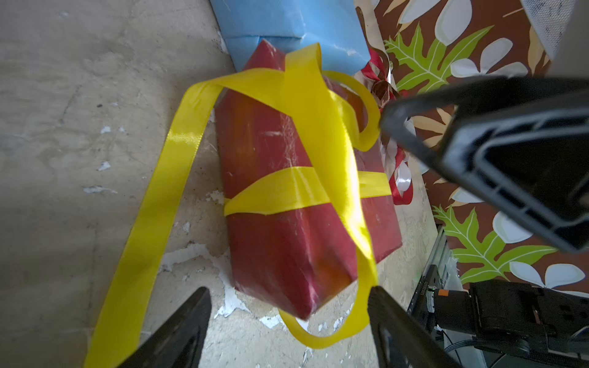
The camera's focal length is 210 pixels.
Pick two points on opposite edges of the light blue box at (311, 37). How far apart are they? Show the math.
True size ≈ 14.0 cm
Edge pixels: (223, 37), (363, 37)
Size in pixels = 363 - 223 = 140 px
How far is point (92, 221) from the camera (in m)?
0.106
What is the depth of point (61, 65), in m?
0.109
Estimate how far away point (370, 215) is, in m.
0.148
